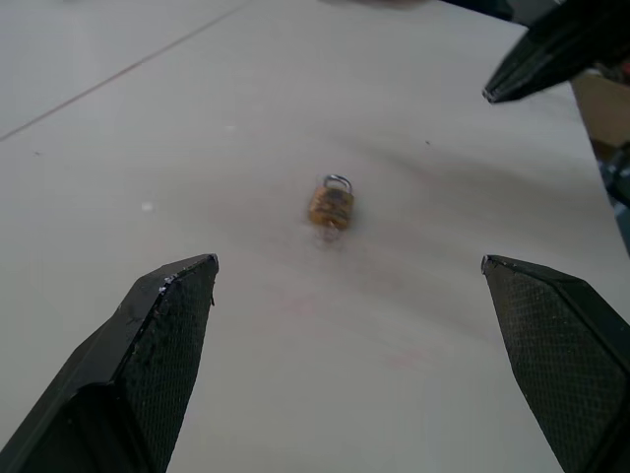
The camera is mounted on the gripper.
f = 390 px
1. From where this photo was taken, how far away is the spot at (82, 348)? (in centimetres) No need to be exact. Answer in JSON.
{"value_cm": 6}
2. From where this photo was taken, how far away is the spot at (163, 408)? (in centimetres) No need to be exact. Answer in JSON.
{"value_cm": 7}
3. From where this photo was taken, how far away is the spot at (507, 297)? (in centimetres) No need to be exact. Answer in JSON.
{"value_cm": 9}
4. From where this photo was taken, how far away is the spot at (152, 458)? (in centimetres) No need to be exact. Answer in JSON.
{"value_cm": 6}
